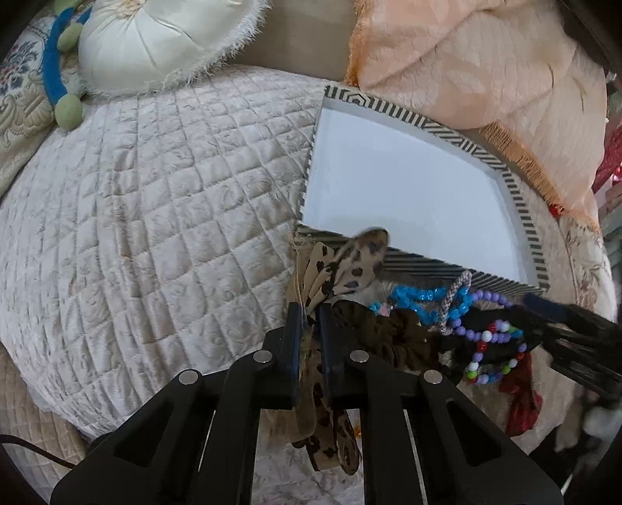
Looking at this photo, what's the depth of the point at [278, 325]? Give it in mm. About 155 mm from the camera.
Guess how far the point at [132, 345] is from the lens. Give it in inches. The camera is 4.9 in from the point at [132, 345].
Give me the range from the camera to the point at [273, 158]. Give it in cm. 22.6 cm from the camera.
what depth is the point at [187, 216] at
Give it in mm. Estimated at 179 mm.
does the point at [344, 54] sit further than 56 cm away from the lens No.
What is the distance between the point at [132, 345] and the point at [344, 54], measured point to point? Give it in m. Straight line: 0.502 m.
